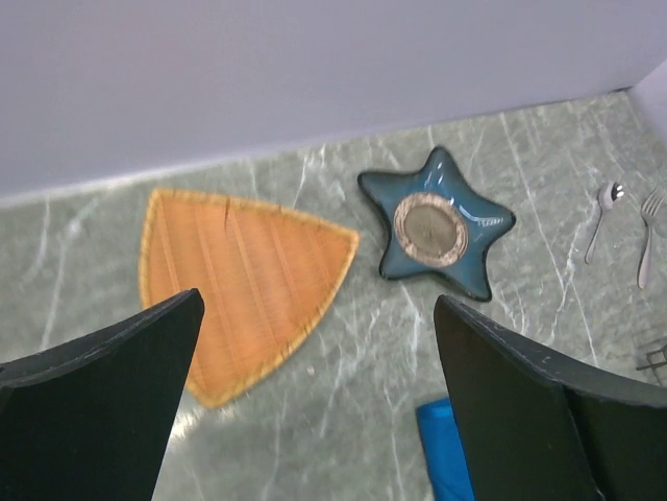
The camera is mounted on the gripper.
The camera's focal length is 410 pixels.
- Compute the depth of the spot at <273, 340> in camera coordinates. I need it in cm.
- Around 42.0 centimeters
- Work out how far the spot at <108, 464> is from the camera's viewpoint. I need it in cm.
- Around 9.0 centimeters
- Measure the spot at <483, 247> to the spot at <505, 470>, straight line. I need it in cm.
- Around 46.5 centimeters
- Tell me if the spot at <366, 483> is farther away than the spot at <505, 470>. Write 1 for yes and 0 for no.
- 1
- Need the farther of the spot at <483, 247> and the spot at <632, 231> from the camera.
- The spot at <632, 231>
